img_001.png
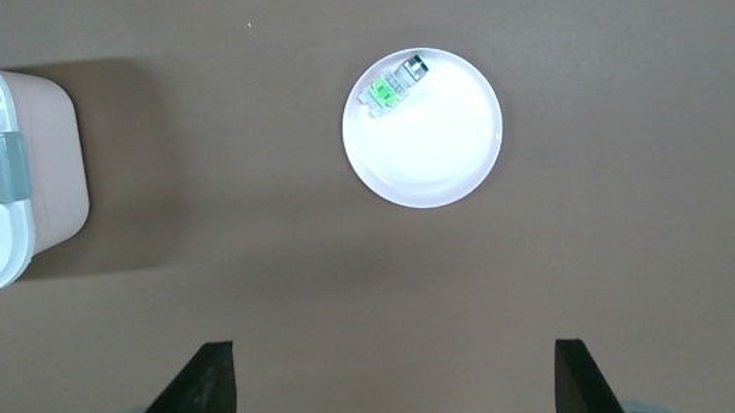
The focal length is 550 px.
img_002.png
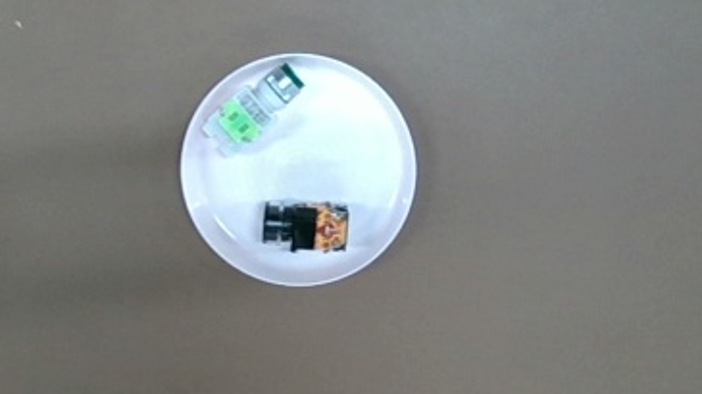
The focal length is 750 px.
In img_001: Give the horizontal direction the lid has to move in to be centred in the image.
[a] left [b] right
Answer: b
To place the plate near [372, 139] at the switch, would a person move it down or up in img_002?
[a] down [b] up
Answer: a
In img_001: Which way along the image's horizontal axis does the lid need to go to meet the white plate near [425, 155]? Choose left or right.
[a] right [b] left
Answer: a
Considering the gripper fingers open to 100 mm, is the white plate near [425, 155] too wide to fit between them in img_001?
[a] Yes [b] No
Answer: a
